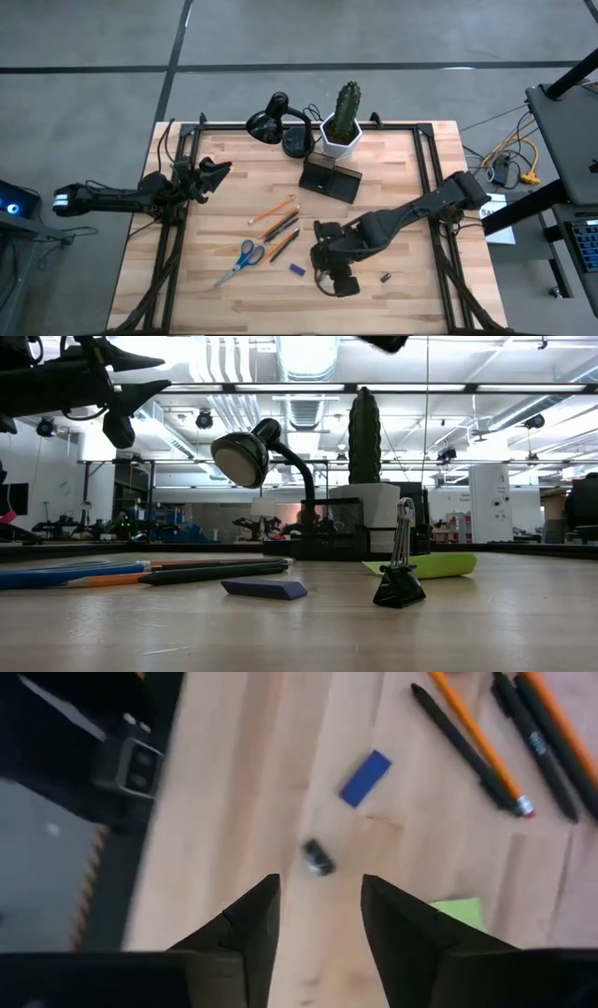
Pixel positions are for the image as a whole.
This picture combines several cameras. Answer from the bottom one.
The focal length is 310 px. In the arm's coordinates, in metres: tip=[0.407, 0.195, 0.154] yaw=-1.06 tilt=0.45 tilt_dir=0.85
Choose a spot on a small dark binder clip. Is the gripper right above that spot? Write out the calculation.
Small dark binder clip: pixel (318, 857)
Spot straight below the gripper: (339, 871)
Error right in the picture ~ -0.017 m
Error up in the picture ~ 0.012 m
Picture right, in the arm's axes = (cos(yaw), sin(yaw)) = (cos(-1.06), sin(-1.06)) = (0.489, -0.872)
Picture up, in the arm's axes = (-sin(yaw), cos(yaw)) = (0.872, 0.489)
Move = error right * picture right + error up * picture up = -0.017 * (0.489, -0.872) + 0.012 * (0.872, 0.489) = (0.002, 0.021) m
Target = tip + move = (0.407, 0.195) + (0.002, 0.021) = (0.409, 0.216) m
Length of the move = sqrt(0.002**2 + 0.021**2) = 0.021 m
Lined up (within 0.02 m)? 0.021 >= 0.02, so no
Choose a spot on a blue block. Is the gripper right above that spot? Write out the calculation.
Blue block: pixel (364, 777)
Spot straight below the gripper: (339, 871)
Error right in the picture ~ 0.023 m
Error up in the picture ~ 0.081 m
Picture right, in the arm's axes = (cos(yaw), sin(yaw)) = (cos(-1.06), sin(-1.06)) = (0.489, -0.872)
Picture up, in the arm's axes = (-sin(yaw), cos(yaw)) = (0.872, 0.489)
Move = error right * picture right + error up * picture up = 0.023 * (0.489, -0.872) + 0.081 * (0.872, 0.489) = (0.082, 0.020) m
Target = tip + move = (0.407, 0.195) + (0.082, 0.020) = (0.489, 0.215) m
Length of the move = sqrt(0.082**2 + 0.020**2) = 0.084 m
Lined up (within 0.02 m)? 0.084 >= 0.02, so no
